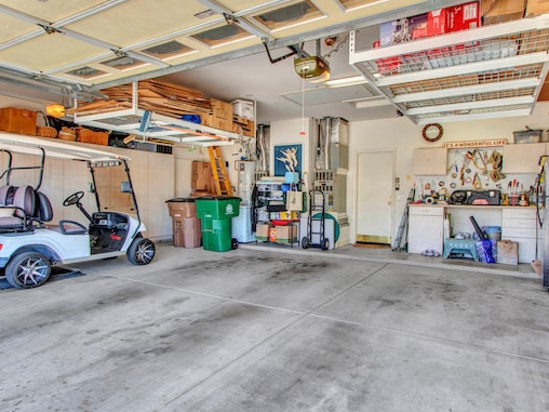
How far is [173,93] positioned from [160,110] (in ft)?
1.29

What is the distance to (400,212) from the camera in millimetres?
7860

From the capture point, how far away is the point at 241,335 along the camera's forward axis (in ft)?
9.88

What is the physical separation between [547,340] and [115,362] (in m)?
3.47

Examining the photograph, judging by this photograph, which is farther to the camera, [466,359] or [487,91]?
[487,91]

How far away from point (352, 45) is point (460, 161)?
17.0ft

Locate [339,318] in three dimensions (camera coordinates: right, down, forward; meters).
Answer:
(0.64, 1.09, 3.41)

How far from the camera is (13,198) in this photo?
4801 millimetres

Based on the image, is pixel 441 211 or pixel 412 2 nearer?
pixel 412 2

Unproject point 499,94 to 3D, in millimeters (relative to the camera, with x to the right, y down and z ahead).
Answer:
(2603, -1286, 3941)

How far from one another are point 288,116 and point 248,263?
387 cm

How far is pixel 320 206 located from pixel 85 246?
463 centimetres

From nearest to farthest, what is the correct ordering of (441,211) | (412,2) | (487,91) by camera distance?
(412,2)
(487,91)
(441,211)

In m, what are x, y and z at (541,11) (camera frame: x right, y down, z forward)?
(1.90, -1.38, 2.40)

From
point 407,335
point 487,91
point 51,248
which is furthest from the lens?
point 51,248

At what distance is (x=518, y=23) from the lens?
8.19 ft

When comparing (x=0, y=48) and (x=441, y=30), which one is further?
(x=0, y=48)

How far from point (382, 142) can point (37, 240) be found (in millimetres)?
6882

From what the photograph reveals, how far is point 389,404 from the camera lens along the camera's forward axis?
203 centimetres

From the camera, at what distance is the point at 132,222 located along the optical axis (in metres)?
5.87

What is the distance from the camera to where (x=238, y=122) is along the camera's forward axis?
254 inches

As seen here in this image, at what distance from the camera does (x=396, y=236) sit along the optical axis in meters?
7.86

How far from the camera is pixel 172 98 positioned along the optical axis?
515 centimetres
